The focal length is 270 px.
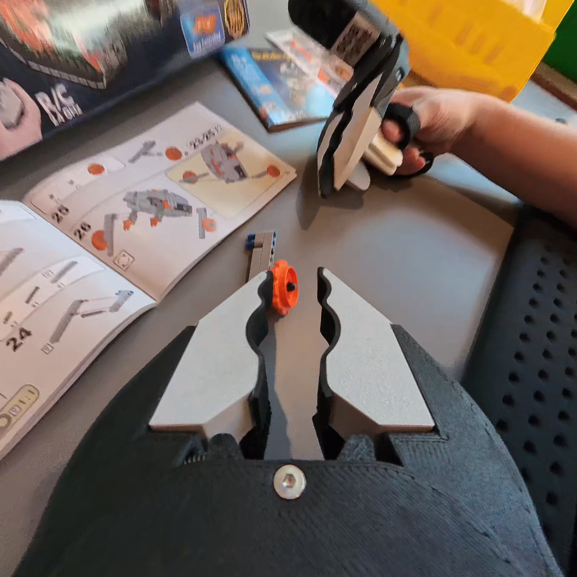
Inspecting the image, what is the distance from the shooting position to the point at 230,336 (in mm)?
90

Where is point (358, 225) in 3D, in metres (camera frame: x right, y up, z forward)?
(0.070, 0.062, 0.266)

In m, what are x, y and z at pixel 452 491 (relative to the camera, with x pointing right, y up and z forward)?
(0.032, -0.040, 0.050)

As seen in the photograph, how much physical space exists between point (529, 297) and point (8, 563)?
403 millimetres

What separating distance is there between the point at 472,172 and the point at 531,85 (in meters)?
0.339

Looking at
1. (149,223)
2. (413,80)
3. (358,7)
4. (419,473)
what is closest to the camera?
(419,473)

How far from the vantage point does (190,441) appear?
2.39 inches

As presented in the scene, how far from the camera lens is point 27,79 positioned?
187 mm

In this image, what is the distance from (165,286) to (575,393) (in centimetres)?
33.9

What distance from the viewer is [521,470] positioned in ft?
0.580

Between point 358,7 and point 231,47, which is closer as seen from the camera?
point 358,7

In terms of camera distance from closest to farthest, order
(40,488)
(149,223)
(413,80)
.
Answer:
(40,488)
(149,223)
(413,80)

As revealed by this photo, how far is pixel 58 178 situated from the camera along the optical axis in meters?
0.208

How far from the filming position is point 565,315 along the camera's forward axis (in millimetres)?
246

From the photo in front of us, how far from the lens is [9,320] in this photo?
156mm

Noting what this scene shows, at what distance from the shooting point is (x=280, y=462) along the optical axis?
52 millimetres

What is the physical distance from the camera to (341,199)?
27.5 cm

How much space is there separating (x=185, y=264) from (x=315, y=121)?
236mm

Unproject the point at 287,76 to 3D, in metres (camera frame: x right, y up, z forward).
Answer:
(-0.001, 0.256, 0.333)

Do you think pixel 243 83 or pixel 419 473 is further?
pixel 243 83

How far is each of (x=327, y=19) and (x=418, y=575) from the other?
34.2cm

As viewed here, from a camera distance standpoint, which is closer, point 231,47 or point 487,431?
point 487,431
